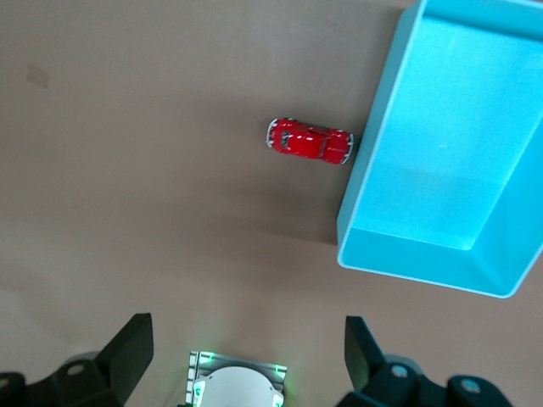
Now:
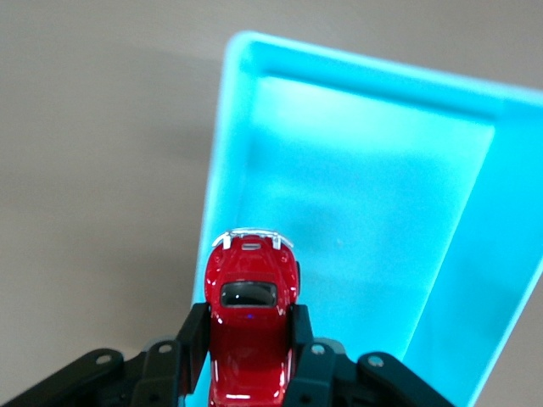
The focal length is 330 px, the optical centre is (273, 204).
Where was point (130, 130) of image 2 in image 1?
[298, 57]
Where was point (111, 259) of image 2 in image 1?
[269, 160]
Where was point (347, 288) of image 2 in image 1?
[443, 182]
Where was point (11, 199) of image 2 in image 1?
[198, 113]
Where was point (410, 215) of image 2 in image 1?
[499, 124]
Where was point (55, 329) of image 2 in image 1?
[218, 216]
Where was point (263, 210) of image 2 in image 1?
[389, 121]
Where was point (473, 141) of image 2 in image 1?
out of view
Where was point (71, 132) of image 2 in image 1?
[252, 59]
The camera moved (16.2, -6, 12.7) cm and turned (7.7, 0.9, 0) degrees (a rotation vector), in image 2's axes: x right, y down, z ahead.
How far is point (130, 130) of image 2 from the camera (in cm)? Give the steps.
In image 1: (298, 57)
Lens distortion: small
With the camera's turn undone = (298, 57) rotated by (-7.7, -0.9, 0) degrees = (292, 108)
Parallax in x = 292 - 130 = 162 px
Pixels from centre = 292 - 273 = 19 px
Depth = (focal length * move right - pixels from centre * move ahead) / parallax = (330 * 16.2 - 19 * 12.7) / 162 = (5346 - 241.3) / 162 = 5104.7 / 162 = 31.5 cm
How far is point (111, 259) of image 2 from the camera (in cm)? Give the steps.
In image 1: (269, 160)
Lens distortion: small
With the camera's turn undone = (269, 160) rotated by (-7.7, -0.9, 0) degrees = (264, 205)
Parallax in x = 264 - 111 = 153 px
Pixels from centre = 264 - 273 = -9 px
Depth = (focal length * move right - pixels from centre * move ahead) / parallax = (330 * 16.2 - (-9) * 12.7) / 153 = (5346 - (-114.3)) / 153 = 5460.3 / 153 = 35.7 cm
